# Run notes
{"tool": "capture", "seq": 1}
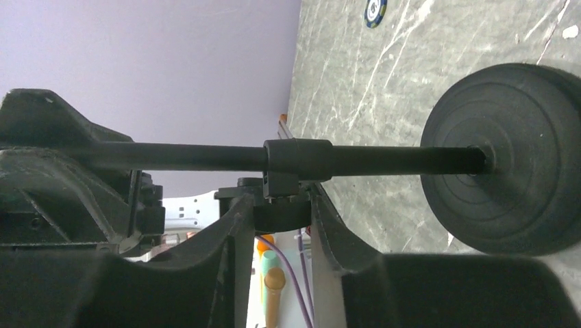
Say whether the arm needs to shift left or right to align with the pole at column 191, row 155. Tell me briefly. Should be left.
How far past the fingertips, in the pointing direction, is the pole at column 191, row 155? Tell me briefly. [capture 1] 0.3 in forward.
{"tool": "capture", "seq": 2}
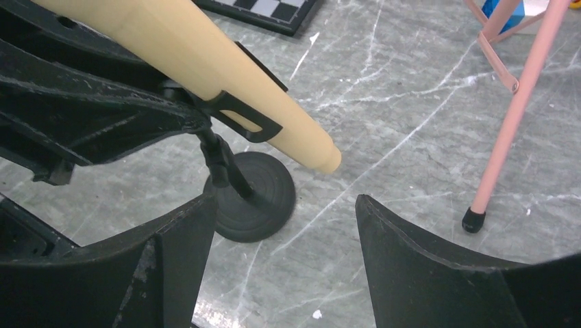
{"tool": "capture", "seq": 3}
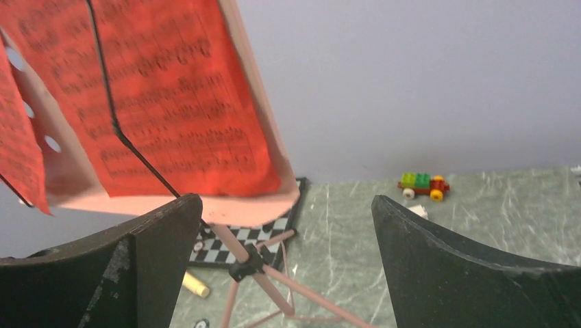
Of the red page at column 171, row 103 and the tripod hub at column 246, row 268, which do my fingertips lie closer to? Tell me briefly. The red page, it's closer.
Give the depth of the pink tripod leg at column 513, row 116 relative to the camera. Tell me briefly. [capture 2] It's about 10.6 in away.
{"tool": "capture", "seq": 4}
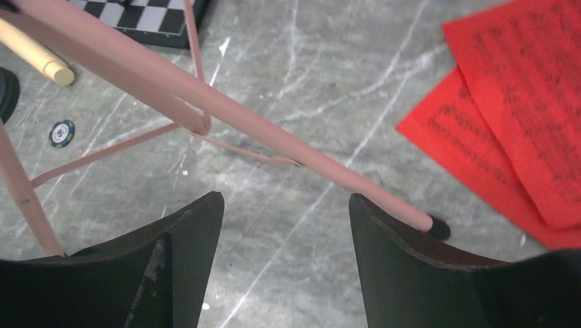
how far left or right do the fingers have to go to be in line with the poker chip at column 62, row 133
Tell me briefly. Probably 12.2 in left.
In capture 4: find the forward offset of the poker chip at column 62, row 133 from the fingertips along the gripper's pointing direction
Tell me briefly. 7.9 in ahead.
